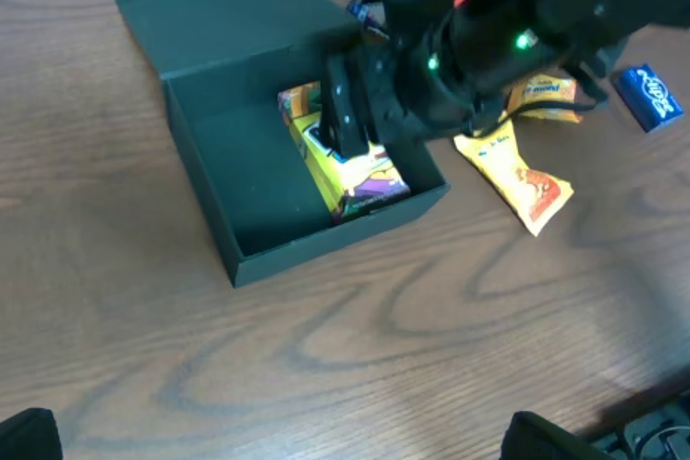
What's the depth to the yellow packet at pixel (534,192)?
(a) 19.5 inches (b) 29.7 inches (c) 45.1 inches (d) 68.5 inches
(a) 19.5 inches

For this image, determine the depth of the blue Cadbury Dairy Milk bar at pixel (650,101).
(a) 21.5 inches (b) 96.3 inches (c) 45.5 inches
(a) 21.5 inches

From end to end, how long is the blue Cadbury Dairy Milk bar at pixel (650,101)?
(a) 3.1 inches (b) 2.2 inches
(a) 3.1 inches

